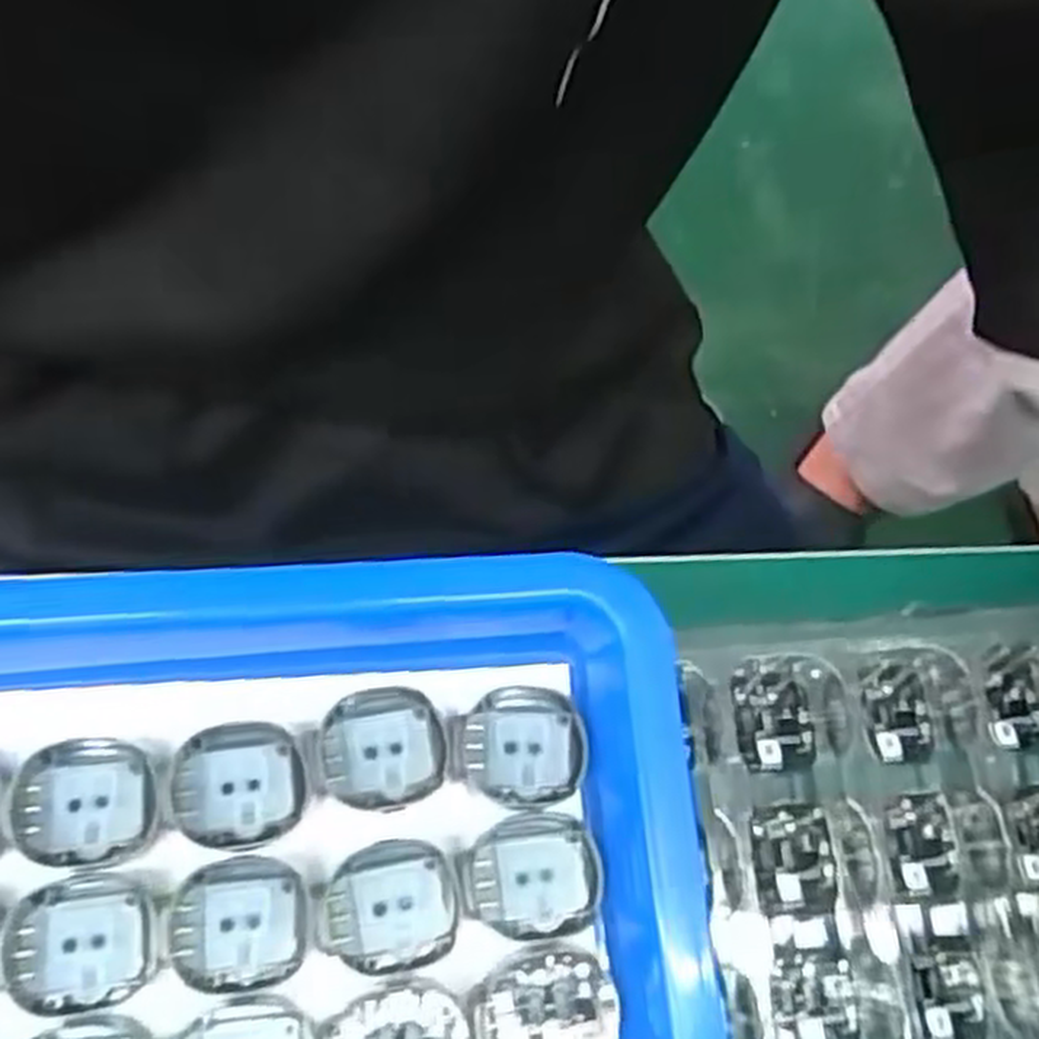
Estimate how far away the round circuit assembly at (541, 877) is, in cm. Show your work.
Endpoints: (466, 878), (600, 878)
Actual size ≈ 2.7 cm
Size in the image = 600 - 466 = 134 px
Focal length ≈ 1060 px
Distance = focal length · actual size / size in the image = 1060 · 2.7 / 134 = 21.4 cm
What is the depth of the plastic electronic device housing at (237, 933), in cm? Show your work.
Endpoints: (237, 858), (237, 991)
Actual size ≈ 2.6 cm
Size in the image = 991 - 858 = 133 px
Distance = focal length · actual size / size in the image = 1060 · 2.6 / 133 = 20.7 cm
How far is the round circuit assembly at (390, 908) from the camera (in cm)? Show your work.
Endpoints: (323, 909), (457, 909)
Actual size ≈ 2.6 cm
Size in the image = 457 - 323 = 134 px
Distance = focal length · actual size / size in the image = 1060 · 2.6 / 134 = 20.6 cm
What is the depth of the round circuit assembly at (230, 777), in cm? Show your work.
Endpoints: (171, 785), (305, 785)
Actual size ≈ 2.7 cm
Size in the image = 305 - 171 = 134 px
Distance = focal length · actual size / size in the image = 1060 · 2.7 / 134 = 21.4 cm
